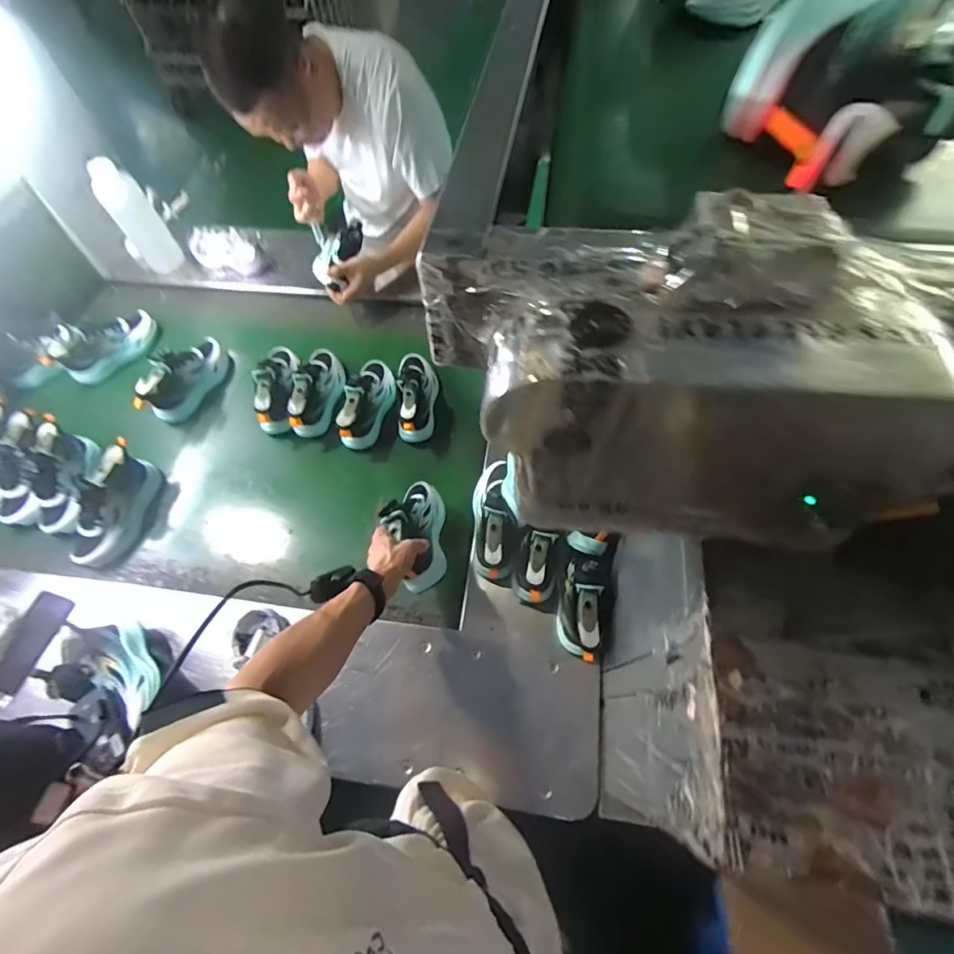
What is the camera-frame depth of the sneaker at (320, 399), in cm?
100.9
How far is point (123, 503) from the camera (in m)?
0.84
